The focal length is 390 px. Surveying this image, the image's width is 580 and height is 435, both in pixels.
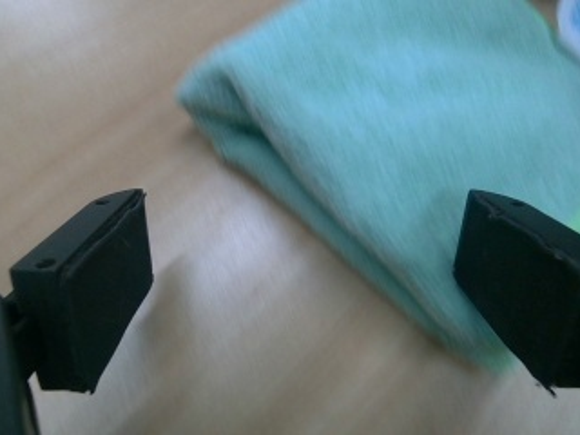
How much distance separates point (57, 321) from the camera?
0.210 feet

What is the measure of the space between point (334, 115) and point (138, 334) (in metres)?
0.082

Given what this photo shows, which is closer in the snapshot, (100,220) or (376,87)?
(100,220)

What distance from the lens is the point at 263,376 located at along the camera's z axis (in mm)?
107

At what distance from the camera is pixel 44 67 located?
0.143m

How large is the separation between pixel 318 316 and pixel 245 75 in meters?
0.071

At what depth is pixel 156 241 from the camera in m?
0.120

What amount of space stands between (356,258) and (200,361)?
0.054m

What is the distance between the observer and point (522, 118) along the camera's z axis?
0.423 ft

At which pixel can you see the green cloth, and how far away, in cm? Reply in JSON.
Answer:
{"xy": [439, 116], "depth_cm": 11.6}

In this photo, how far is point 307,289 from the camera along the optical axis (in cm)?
11.8

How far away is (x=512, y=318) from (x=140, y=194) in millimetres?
86

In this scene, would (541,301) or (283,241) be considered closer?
(541,301)

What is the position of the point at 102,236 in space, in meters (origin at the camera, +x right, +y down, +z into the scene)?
(-0.037, 0.004, 0.076)

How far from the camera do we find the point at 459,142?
0.371ft

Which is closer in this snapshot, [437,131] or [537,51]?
[437,131]

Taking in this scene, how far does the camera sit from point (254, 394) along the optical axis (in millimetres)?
105

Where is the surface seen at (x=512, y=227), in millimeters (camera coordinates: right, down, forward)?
(45, 2, 80)
